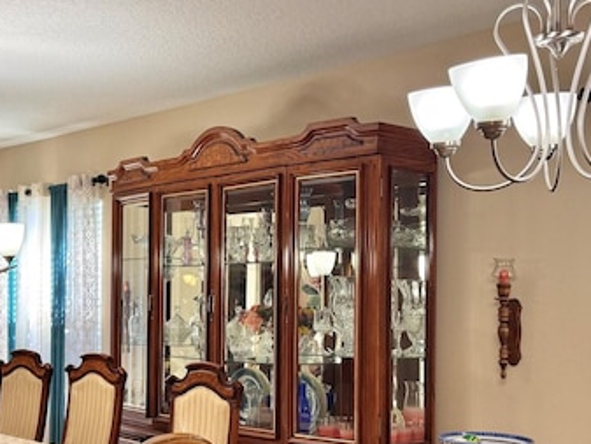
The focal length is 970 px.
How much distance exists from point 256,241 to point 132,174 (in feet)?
3.36

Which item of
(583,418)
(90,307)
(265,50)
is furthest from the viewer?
(90,307)

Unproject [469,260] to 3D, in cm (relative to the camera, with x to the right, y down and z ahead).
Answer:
(74, 17, 425)

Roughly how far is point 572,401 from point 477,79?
2069 mm

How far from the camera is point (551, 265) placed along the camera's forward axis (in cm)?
397

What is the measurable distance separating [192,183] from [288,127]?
0.60 metres

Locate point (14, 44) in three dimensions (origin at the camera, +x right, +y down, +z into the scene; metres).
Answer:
(-1.26, -0.80, 4.36)

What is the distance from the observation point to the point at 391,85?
4626mm

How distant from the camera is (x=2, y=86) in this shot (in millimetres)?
5234

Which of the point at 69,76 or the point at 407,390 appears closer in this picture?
the point at 407,390

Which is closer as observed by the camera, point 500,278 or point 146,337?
point 500,278

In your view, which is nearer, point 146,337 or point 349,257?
point 349,257

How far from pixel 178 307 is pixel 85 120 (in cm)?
185

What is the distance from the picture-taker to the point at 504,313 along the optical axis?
13.3ft

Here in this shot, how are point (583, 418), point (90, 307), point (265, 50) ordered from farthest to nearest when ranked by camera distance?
1. point (90, 307)
2. point (265, 50)
3. point (583, 418)

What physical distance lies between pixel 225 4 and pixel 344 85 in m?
1.15

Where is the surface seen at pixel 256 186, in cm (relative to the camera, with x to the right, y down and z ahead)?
(-18, -16, 462)

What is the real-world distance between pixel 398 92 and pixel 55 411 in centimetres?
334

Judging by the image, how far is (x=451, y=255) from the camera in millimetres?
4321

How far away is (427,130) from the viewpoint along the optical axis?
2.53 metres

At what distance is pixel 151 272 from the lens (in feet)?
16.7

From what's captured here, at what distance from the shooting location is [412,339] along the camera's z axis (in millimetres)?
4255

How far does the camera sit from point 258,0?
12.5 ft
